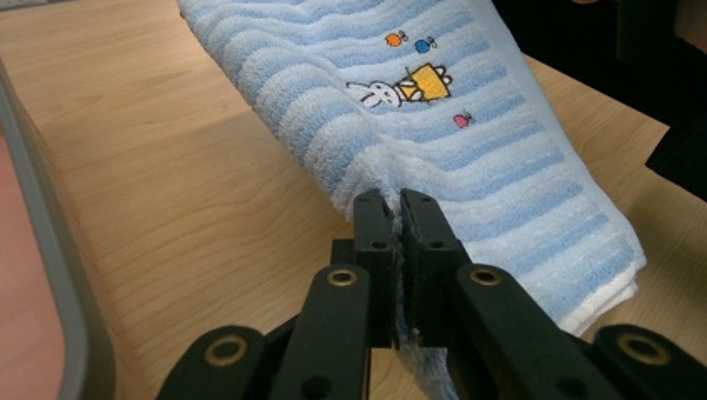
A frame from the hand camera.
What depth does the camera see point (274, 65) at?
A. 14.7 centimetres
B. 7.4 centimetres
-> A. 14.7 centimetres
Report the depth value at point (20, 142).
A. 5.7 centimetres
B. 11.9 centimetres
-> B. 11.9 centimetres
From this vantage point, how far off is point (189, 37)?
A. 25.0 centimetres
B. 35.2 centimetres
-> B. 35.2 centimetres
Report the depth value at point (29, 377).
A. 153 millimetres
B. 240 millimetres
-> A. 153 millimetres
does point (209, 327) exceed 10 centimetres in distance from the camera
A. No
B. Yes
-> B. Yes
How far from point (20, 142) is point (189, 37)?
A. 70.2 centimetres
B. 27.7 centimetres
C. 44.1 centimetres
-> B. 27.7 centimetres
